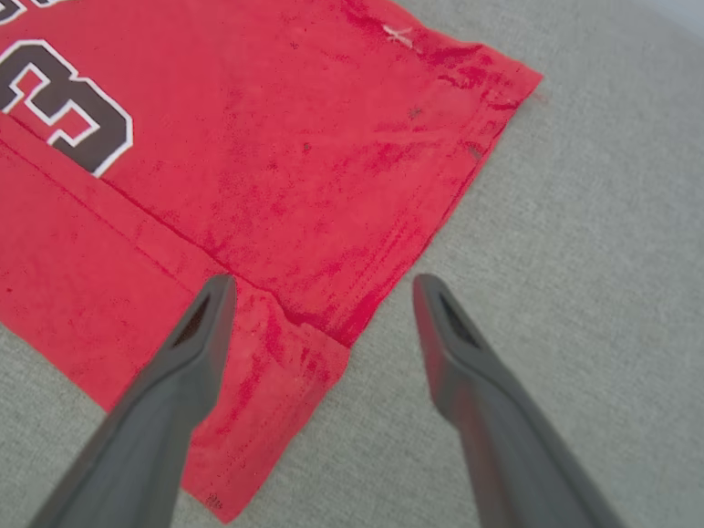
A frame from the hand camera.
The hem at (284, 367) to point (632, 334), how far? A rough figure will do.
=> The distance is about 18 centimeters.
Please report the distance between the lens and the hem at (284, 367). A rough figure will do.
=> Looks like 19 centimeters.
Tell me the distance from the viewpoint to point (303, 422). A rough figure will do.
=> Point (303, 422) sits about 19 centimeters away.
